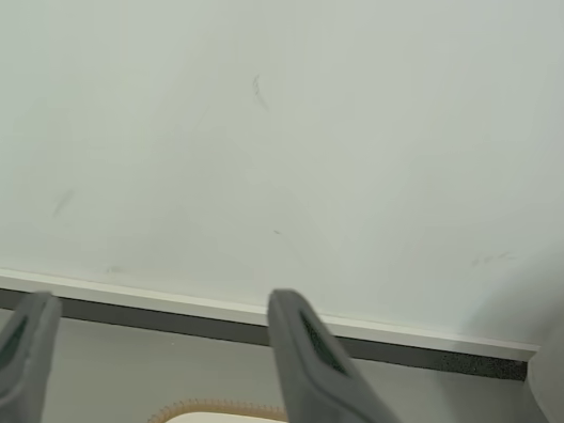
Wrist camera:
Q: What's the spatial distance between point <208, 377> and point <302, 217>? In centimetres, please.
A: 25.6
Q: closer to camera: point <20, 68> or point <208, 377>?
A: point <20, 68>
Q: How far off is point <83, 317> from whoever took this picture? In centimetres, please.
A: 72.5
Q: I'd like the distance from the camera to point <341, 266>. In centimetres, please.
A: 75.7
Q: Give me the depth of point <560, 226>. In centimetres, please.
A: 77.4
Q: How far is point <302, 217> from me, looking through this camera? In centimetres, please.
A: 70.3
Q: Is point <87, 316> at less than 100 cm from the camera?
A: Yes
